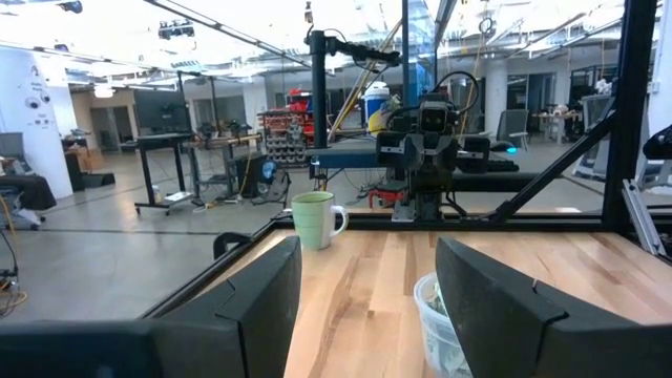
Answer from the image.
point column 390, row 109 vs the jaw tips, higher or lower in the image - higher
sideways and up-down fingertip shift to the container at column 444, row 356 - 8 centimetres right, 19 centimetres down
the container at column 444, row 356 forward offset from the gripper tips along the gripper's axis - 14 centimetres
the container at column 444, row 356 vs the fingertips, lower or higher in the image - lower
